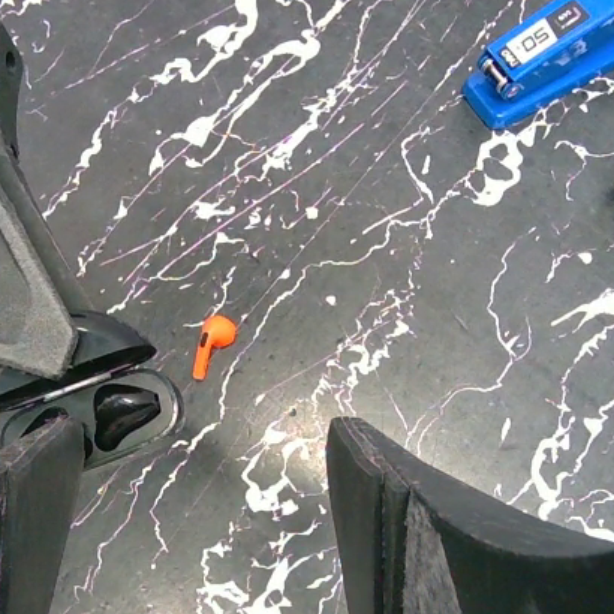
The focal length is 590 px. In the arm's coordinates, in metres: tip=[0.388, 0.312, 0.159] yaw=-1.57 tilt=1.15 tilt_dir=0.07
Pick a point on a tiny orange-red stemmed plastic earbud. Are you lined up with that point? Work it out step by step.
Tiny orange-red stemmed plastic earbud: at (220, 331)
Going straight down, the gripper lands at: (254, 470)
Offset right in the image ≈ -0.015 m
Offset up in the image ≈ 0.066 m
Image right, in the arm's axes = (cos(yaw), sin(yaw)) = (cos(-1.57), sin(-1.57)) = (0.001, -1.000)
Image up, in the arm's axes = (-sin(yaw), cos(yaw)) = (1.000, 0.001)
Move = offset right × image right + offset up × image up = -0.015 × (0.001, -1.000) + 0.066 × (1.000, 0.001) = (0.066, 0.015) m
Goal = tip + move = (0.388, 0.312) + (0.066, 0.015) = (0.454, 0.327) m
Length of the move = √(0.066² + 0.015²) = 0.068 m
Lined up (within 0.02 m)? 0.068 ≥ 0.02, so no
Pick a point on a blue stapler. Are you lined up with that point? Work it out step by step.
Blue stapler: at (580, 36)
Going straight down, the gripper lands at: (254, 470)
Offset right in the image ≈ 0.157 m
Offset up in the image ≈ 0.193 m
Image right, in the arm's axes = (cos(yaw), sin(yaw)) = (cos(-1.57), sin(-1.57)) = (0.001, -1.000)
Image up, in the arm's axes = (-sin(yaw), cos(yaw)) = (1.000, 0.001)
Move = offset right × image right + offset up × image up = 0.157 × (0.001, -1.000) + 0.193 × (1.000, 0.001) = (0.193, -0.157) m
Goal = tip + move = (0.388, 0.312) + (0.193, -0.157) = (0.581, 0.155) m
Length of the move = √(0.193² + (-0.157)²) = 0.249 m
Lined up (within 0.02 m)? 0.249 ≥ 0.02, so no
